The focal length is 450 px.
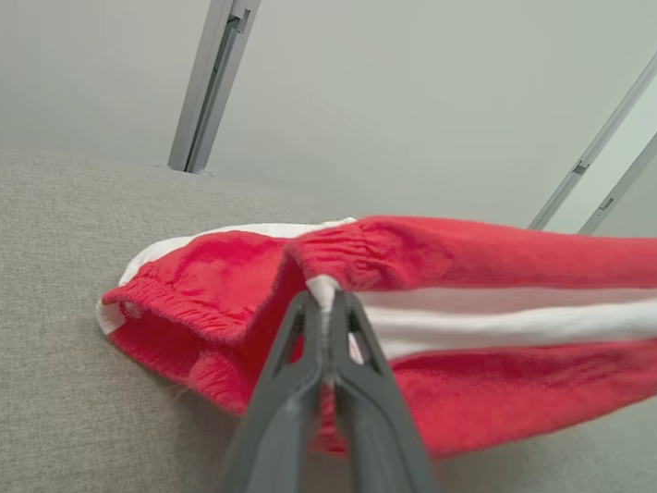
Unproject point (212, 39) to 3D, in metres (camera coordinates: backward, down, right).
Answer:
(-0.640, -0.291, -0.163)

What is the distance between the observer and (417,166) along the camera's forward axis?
963 millimetres

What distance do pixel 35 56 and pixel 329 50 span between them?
40.9 centimetres

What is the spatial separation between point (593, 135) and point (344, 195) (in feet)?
2.277

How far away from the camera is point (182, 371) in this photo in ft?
0.690

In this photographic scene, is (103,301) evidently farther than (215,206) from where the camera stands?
No

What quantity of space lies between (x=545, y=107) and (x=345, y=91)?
510 millimetres

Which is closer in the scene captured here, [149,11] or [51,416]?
[51,416]

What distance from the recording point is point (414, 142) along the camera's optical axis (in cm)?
91.9

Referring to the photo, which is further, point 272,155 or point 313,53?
point 272,155

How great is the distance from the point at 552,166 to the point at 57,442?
47.55 inches

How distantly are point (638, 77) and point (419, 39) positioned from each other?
65.6cm

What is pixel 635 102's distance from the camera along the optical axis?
108.6 centimetres

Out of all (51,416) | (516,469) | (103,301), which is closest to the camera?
(51,416)

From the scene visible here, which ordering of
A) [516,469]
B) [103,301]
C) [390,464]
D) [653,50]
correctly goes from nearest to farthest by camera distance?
[390,464] < [103,301] < [516,469] < [653,50]

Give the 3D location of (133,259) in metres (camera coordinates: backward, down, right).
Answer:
(-0.286, 0.008, -0.121)

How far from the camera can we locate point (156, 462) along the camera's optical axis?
0.191 m

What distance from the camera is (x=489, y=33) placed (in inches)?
32.72

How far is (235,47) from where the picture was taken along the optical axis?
0.665m

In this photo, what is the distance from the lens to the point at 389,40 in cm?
76.1

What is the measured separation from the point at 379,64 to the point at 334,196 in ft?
0.860

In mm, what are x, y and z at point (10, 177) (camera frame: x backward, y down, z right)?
(-317, -48, -221)

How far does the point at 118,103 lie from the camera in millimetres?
632
